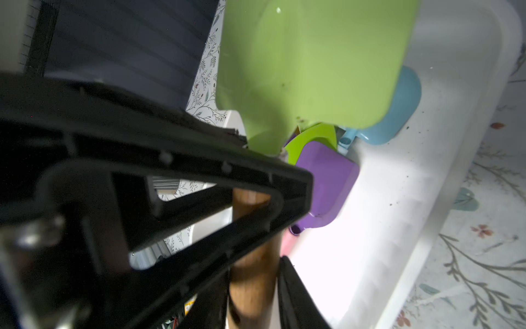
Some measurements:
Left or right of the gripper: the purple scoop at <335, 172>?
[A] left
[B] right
B

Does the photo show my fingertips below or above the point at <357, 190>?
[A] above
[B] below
B

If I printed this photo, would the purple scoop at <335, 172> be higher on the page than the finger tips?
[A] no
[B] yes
B

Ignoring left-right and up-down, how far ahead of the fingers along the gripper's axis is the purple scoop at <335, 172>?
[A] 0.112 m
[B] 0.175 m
A

